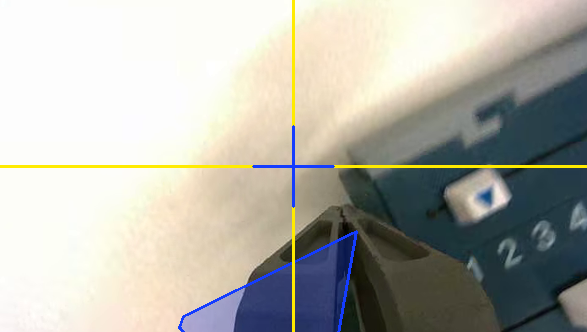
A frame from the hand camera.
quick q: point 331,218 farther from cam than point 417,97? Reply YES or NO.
NO.
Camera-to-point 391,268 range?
8.4 cm.
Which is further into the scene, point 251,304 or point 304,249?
Point 304,249.
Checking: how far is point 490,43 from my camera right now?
21.0 cm.
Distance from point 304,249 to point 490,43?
18.6 cm.
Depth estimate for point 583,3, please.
20.4 cm.
